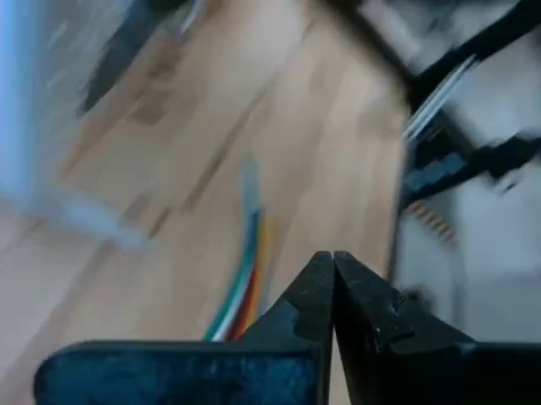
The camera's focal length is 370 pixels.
- Distance from the spot at pixel (417,320) to the spot at pixel (374,199) in cm?
- Estimated: 41.3 cm.
- Along the viewing direction, how far away is the spot at pixel (417,320) in cm?
- It's roughly 6.3 cm from the lens.
- Can you tell how far the spot at pixel (374,199) is from the camera in cm?
- The spot at pixel (374,199) sits about 46.1 cm away.
- What is the depth value of the spot at pixel (20,339) in cm?
- It's 21.7 cm away.
- Tell me the distance from the viewpoint to the spot at pixel (214,83). Use cm.
- The camera is 37.4 cm from the spot at pixel (214,83).
